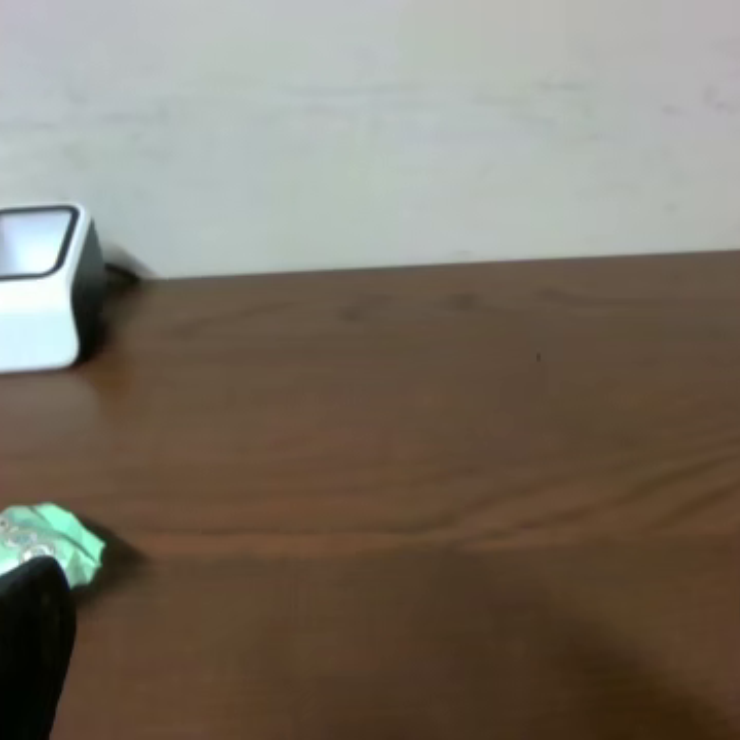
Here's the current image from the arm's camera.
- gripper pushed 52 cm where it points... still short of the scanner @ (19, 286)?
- No.
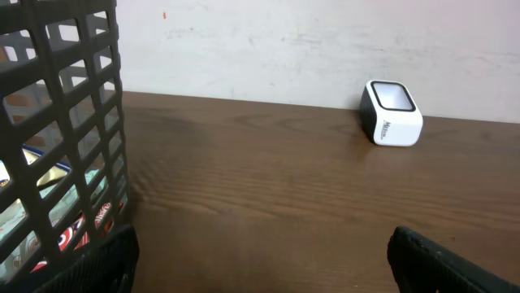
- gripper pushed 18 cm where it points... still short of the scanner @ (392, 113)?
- Yes.
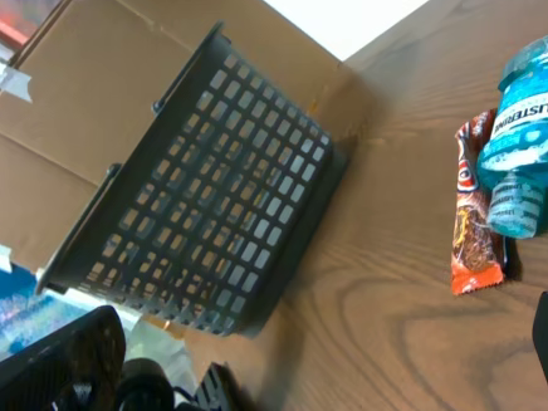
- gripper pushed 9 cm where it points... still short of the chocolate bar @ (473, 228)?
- Yes.
